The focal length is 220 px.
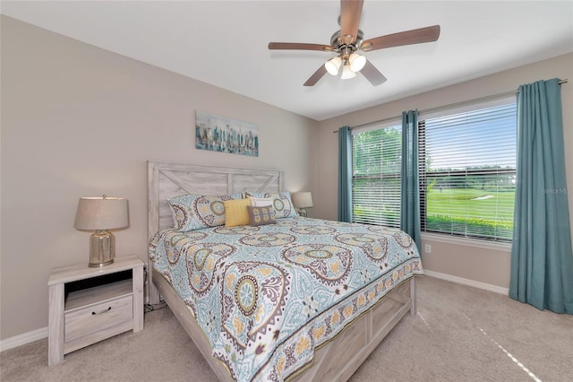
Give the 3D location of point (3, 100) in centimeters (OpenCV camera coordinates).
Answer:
(-226, -72, 177)

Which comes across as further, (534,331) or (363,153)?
(363,153)

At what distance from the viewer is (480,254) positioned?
2820 millimetres

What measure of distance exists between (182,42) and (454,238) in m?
3.97

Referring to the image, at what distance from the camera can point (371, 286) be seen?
1.57 meters

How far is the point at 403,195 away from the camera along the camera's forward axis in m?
3.31

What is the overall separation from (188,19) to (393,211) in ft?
11.6

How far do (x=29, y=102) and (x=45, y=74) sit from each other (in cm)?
28

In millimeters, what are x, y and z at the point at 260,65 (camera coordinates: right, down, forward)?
(-287, -1417, 2506)

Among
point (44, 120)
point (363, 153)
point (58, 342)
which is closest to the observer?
point (58, 342)

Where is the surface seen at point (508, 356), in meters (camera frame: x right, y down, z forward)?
(1.64, 1.22, 1.64)

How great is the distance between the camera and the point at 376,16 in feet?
5.90

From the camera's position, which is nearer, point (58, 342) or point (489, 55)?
point (58, 342)

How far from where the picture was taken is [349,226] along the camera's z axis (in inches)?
94.0

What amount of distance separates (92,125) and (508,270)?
475 cm

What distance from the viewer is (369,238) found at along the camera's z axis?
1823 millimetres

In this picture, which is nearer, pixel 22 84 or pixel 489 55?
pixel 22 84

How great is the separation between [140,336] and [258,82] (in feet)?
9.73

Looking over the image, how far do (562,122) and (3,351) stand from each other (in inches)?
214

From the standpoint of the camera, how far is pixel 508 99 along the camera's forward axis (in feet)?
8.53

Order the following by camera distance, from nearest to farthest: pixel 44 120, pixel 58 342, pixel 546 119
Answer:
pixel 58 342 → pixel 44 120 → pixel 546 119

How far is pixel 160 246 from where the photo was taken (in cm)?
216

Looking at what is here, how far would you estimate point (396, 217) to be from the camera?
3551 millimetres
